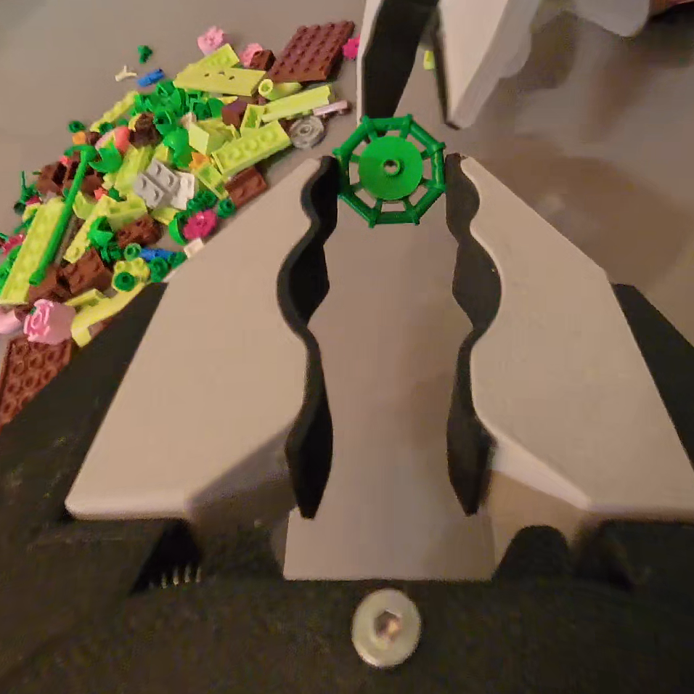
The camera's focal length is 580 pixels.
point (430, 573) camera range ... 17 cm.
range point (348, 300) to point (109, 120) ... 19 cm.
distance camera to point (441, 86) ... 12 cm.
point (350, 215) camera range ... 22 cm.
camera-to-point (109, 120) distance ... 30 cm.
